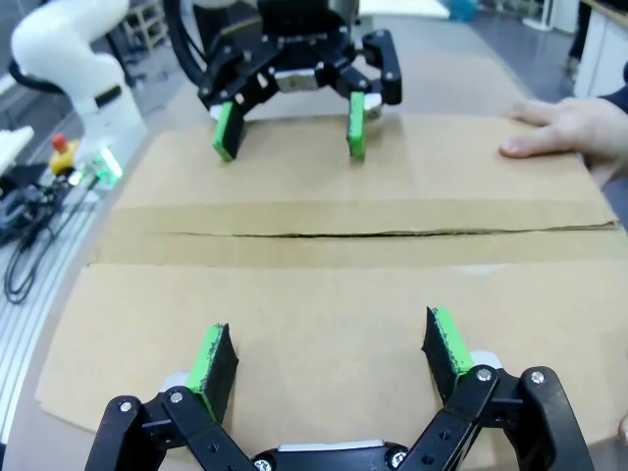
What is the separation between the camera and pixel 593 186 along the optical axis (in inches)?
7.65

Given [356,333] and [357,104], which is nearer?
[356,333]

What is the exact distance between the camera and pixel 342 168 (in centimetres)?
22.7

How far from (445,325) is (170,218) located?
0.565 feet

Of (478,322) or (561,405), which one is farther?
(478,322)

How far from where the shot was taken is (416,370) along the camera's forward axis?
139mm

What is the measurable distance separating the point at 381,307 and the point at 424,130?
15.0cm

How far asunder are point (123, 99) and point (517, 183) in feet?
2.001

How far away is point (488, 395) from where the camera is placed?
3.50 inches

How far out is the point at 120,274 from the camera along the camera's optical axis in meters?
0.188

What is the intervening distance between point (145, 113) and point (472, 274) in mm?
2693

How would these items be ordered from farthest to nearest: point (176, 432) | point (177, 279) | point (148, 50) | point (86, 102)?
point (148, 50) → point (86, 102) → point (177, 279) → point (176, 432)

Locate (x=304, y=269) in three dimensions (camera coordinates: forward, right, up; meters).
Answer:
(0.179, -0.005, -0.013)

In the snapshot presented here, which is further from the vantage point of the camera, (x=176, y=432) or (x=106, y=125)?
(x=106, y=125)

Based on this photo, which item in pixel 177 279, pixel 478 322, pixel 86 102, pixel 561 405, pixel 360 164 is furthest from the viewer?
pixel 86 102

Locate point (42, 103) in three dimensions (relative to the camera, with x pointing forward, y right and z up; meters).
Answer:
(2.700, -2.772, 1.427)

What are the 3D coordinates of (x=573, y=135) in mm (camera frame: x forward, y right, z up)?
(206, 190, 79)

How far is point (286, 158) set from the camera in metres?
0.239

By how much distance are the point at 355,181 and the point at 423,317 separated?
98 millimetres

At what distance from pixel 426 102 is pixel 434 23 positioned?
83.8 centimetres

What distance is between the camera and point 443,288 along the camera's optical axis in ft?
0.536

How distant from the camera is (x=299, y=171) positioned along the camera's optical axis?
229 millimetres

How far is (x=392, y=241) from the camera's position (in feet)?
0.606
